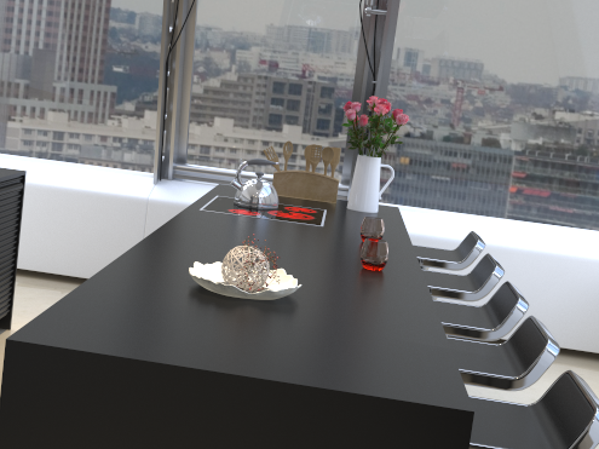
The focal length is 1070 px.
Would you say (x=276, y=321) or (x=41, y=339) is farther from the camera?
(x=276, y=321)

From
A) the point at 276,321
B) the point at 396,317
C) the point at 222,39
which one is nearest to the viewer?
the point at 276,321

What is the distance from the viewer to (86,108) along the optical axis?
23.5 ft

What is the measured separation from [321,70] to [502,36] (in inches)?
44.7

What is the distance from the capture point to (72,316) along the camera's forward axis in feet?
8.48

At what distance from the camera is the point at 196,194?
6949 mm

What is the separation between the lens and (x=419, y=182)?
7.19 meters

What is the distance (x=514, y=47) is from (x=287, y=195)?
6.30 feet

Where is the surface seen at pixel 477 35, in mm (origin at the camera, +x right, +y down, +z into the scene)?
(1095, -1172, 6770)

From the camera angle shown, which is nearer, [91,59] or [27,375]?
[27,375]

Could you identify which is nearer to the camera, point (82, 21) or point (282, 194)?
point (282, 194)

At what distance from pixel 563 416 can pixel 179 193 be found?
4616 millimetres

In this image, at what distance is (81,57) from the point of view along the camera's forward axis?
703cm

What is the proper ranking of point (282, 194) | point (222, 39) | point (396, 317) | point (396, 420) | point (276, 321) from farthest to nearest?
point (222, 39)
point (282, 194)
point (396, 317)
point (276, 321)
point (396, 420)

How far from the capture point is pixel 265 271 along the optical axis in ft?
10.2

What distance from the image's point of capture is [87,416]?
7.60ft

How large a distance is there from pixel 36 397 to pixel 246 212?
270 cm

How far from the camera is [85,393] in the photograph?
2312 millimetres

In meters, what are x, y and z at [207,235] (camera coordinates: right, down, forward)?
(-0.36, 0.04, 4.14)

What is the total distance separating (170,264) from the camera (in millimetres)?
3437

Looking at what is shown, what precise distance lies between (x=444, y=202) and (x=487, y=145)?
473 mm

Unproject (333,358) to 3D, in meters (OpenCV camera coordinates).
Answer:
(0.08, 0.31, 2.54)

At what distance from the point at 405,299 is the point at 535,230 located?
379 centimetres
